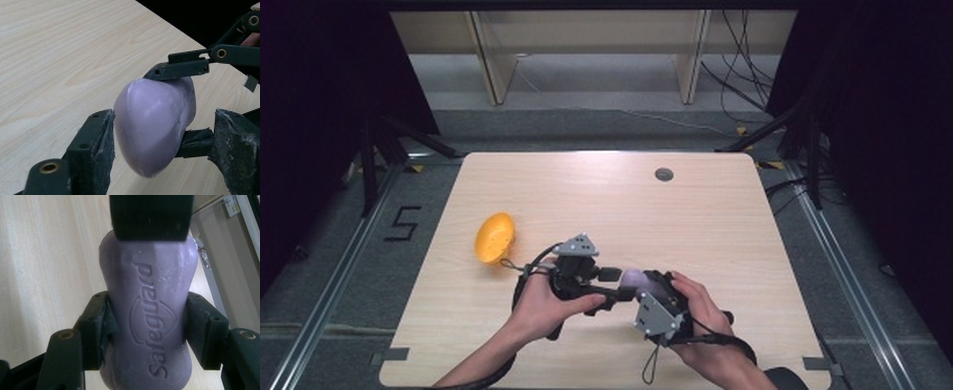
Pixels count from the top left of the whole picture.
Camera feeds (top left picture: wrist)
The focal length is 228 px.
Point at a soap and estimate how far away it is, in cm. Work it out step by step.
Pixel: (155, 123)
Edges: (153, 81), (156, 174)
Size in pixels = sqrt((156 - 153)^2 + (174 - 81)^2) = 93 px
Physical size ≈ 5.1 cm
Depth = focal length * physical size / size in pixels = 228 * 5.1 / 93 = 12.5 cm
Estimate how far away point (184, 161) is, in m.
0.274
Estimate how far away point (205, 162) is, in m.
0.283
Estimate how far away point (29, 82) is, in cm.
26.7
